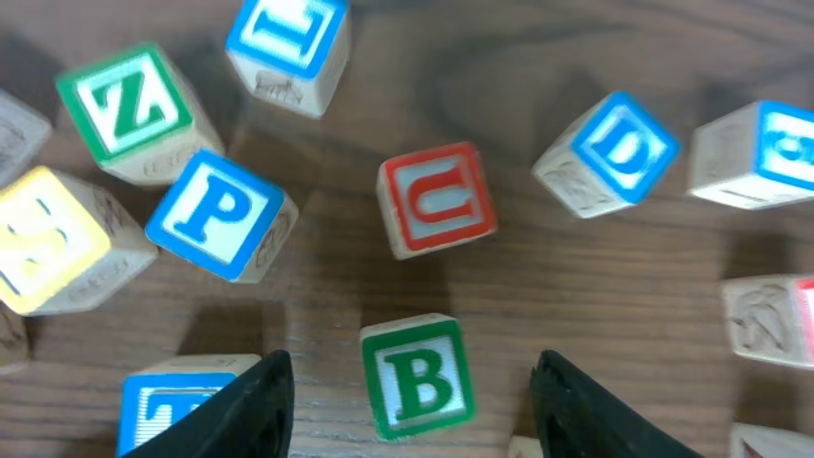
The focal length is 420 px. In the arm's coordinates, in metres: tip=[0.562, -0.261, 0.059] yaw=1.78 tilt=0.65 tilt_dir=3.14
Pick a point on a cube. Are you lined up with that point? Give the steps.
Cube: pixel (608, 158)
Spot straight below the gripper: (393, 361)
Gap right in the picture ~ 0.071 m
Gap up in the picture ~ 0.064 m
Picture right, in the arm's axes = (cos(yaw), sin(yaw)) = (cos(1.78), sin(1.78)) = (-0.208, 0.978)
Picture up, in the arm's axes = (-sin(yaw), cos(yaw)) = (-0.978, -0.208)
Move = gap right * picture right + gap up * picture up = 0.071 * (-0.208, 0.978) + 0.064 * (-0.978, -0.208) = (-0.077, 0.056) m
Target = tip + move = (0.562, -0.261) + (-0.077, 0.056) = (0.485, -0.205) m
Distance to move = sqrt((-0.077)**2 + 0.056**2) = 0.095 m
Lined up (within 0.02 m)? 0.095 >= 0.02, so no
